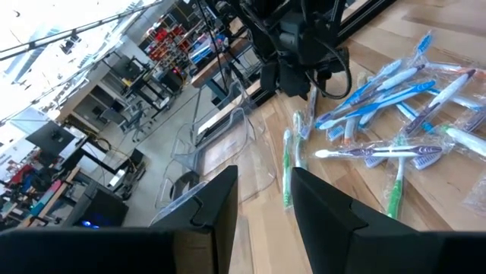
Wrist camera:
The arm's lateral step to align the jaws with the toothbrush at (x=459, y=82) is 280 mm to the right.
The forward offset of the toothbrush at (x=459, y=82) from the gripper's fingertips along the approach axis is 239 mm.
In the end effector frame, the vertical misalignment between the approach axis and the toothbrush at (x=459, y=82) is 15 mm up.
